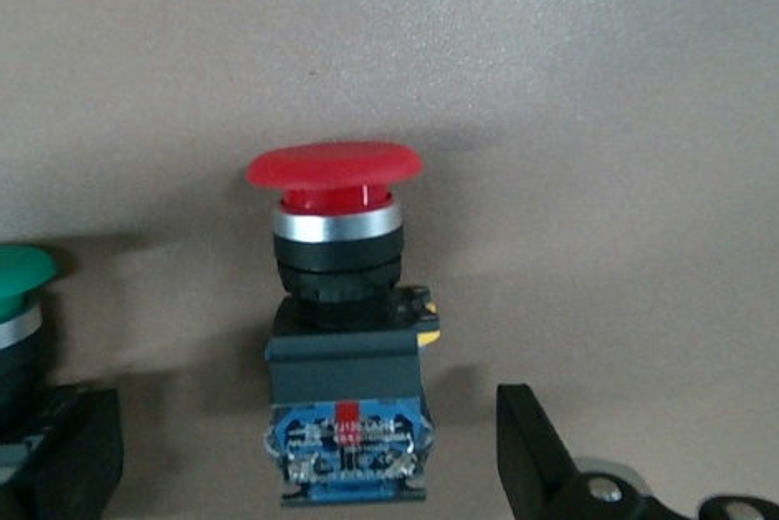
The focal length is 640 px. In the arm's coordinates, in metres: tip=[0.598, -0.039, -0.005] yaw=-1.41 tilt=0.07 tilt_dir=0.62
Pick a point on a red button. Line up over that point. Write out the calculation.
Red button: pixel (338, 312)
Where the gripper would land: (308, 398)
Error right in the picture ≈ 0.008 m
Error up in the picture ≈ 0.027 m
Picture right, in the arm's axes = (cos(yaw), sin(yaw)) = (cos(-1.41), sin(-1.41)) = (0.160, -0.987)
Picture up, in the arm's axes = (-sin(yaw), cos(yaw)) = (0.987, 0.160)
Move = error right × picture right + error up × picture up = 0.008 × (0.160, -0.987) + 0.027 × (0.987, 0.160) = (0.028, -0.004) m
Target = tip + move = (0.598, -0.039) + (0.028, -0.004) = (0.626, -0.043) m
Distance to move = √(0.028² + (-0.004)²) = 0.028 m
Lined up to begin with (within 0.02 m)? 0.028 ≥ 0.02, so no
